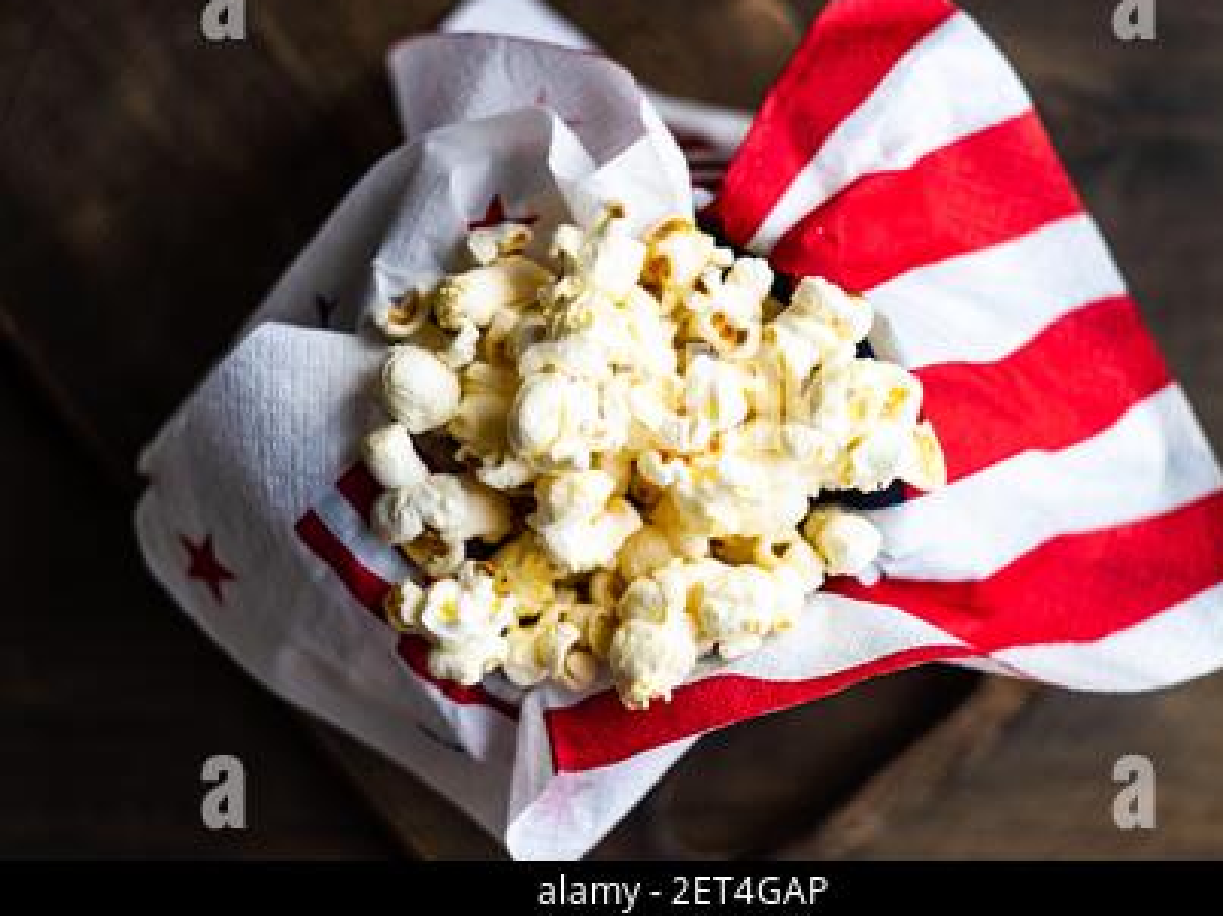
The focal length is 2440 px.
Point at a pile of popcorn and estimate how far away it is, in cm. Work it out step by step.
Location: (626, 456)
Opposite edges: (377, 505), (918, 395)
Size in pixels = √((918 - 377)² + (505 - 395)²) = 552 px
True size ≈ 13.0 cm
Depth = focal length · true size / size in pixels = 2440 · 13.0 / 552 = 57.5 cm
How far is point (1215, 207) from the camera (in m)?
0.770
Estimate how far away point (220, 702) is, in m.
0.766
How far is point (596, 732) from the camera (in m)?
0.610
